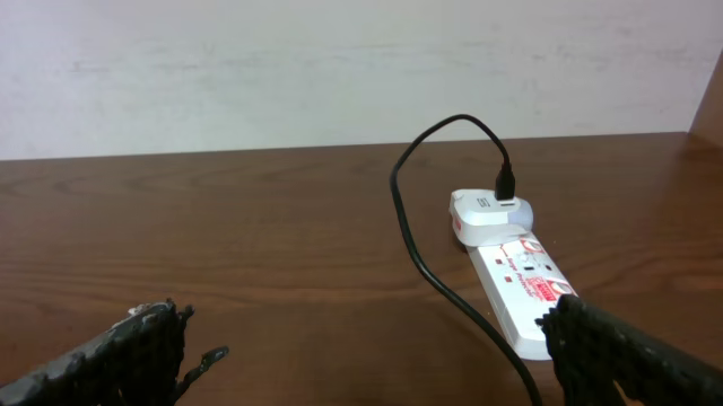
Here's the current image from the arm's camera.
TCP approach offset of the white adapter at (525,283) (m) = 0.170
required lateral move for the white adapter at (525,283) = right
